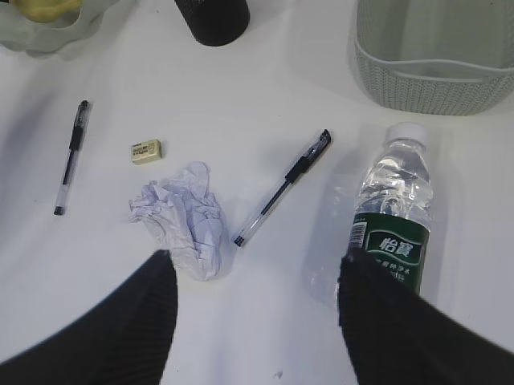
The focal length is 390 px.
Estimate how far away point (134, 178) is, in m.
0.455
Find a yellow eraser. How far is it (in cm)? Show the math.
Location: (145, 151)
Opposite edges: (132, 156), (160, 148)
Apparent size = √((160 − 132)² + (156 − 148)²) = 29 px
True size ≈ 3.5 cm
Distance = focal length × true size ÷ apparent size = 390 × 3.5 ÷ 29 = 47.1 cm
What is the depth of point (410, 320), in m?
0.079
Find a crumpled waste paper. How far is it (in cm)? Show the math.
Location: (185, 217)
Opposite edges: (153, 236), (223, 214)
Apparent size = √((223 − 153)² + (236 − 214)²) = 73 px
True size ≈ 7.3 cm
Distance = focal length × true size ÷ apparent size = 390 × 7.3 ÷ 73 = 39.0 cm
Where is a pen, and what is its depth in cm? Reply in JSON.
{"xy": [285, 187], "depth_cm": 40.1}
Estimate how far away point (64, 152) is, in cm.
49.6
